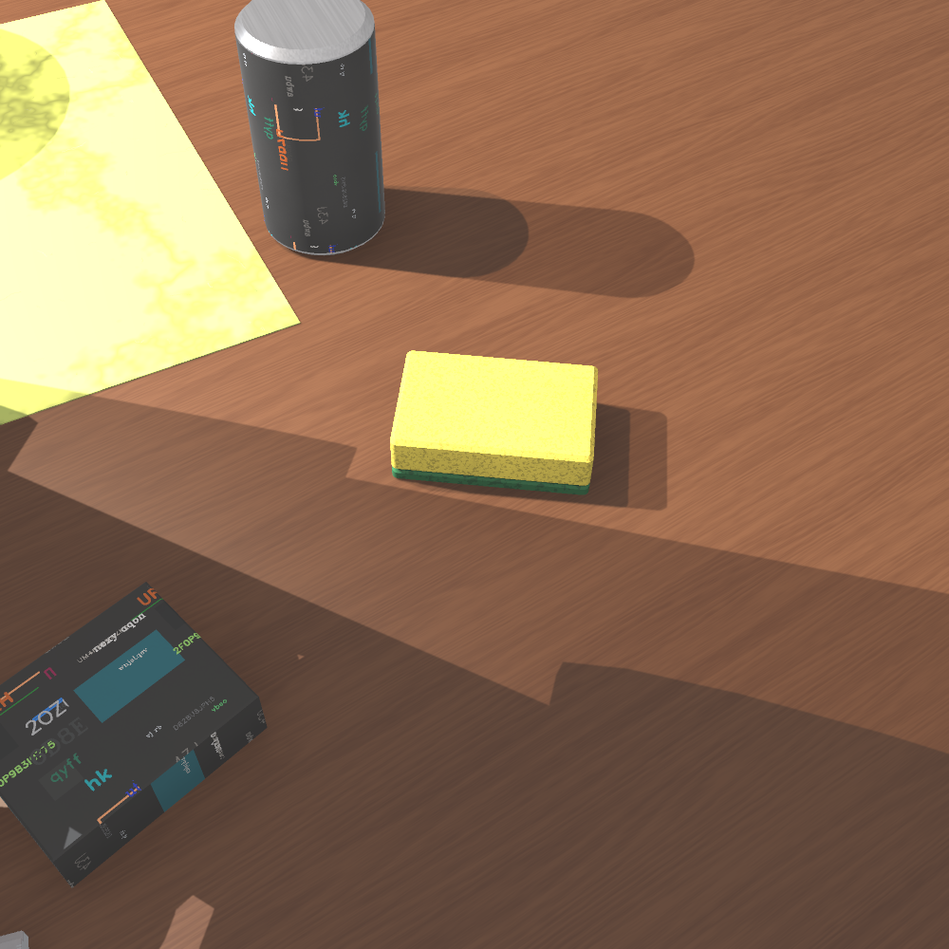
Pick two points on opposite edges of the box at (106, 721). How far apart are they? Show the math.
Physical size ~ 7.6 cm
Opposite edges: (48, 650), (174, 803)
Size in pixels = sqrt((174 - 48)**2 + (803 - 650)**2) = 198 px
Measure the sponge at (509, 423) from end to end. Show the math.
Physical size ~ 8.9 cm
Opposite edges: (396, 413), (594, 431)
Size in pixels = sqrt((594 - 396)**2 + (431 - 413)**2) = 199 px
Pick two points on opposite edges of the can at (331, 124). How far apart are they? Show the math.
Physical size ~ 6.4 cm
Opposite edges: (250, 129), (380, 122)
Size in pixels = sqrt((380 - 250)**2 + (129 - 122)**2) = 130 px
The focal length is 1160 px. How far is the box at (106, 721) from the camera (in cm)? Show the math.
Depth = focal length * physical size / size in pixels = 1160 * 7.6 / 198 = 44.5 cm
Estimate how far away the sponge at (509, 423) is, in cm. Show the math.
Depth = focal length * physical size / size in pixels = 1160 * 8.9 / 199 = 51.9 cm
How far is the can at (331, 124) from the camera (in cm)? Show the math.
Depth = focal length * physical size / size in pixels = 1160 * 6.4 / 130 = 57.1 cm
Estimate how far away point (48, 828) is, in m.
0.398
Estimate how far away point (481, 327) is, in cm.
59.2
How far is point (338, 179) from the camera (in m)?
0.584
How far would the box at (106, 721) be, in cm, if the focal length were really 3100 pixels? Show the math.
Depth = focal length * physical size / size in pixels = 3100 * 7.6 / 198 = 119.0 cm
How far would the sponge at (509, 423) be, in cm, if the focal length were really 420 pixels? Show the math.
Depth = focal length * physical size / size in pixels = 420 * 8.9 / 199 = 18.8 cm
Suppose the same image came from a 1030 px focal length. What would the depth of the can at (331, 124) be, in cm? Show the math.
Depth = focal length * physical size / size in pixels = 1030 * 6.4 / 130 = 50.7 cm
